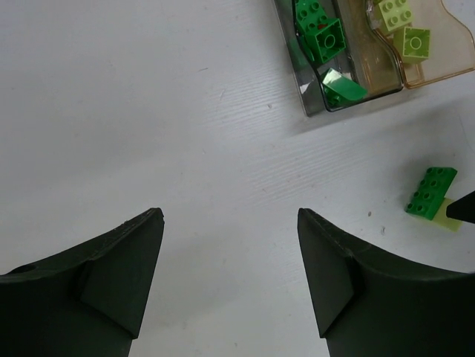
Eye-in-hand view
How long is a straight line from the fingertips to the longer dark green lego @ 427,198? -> roughly 276 mm
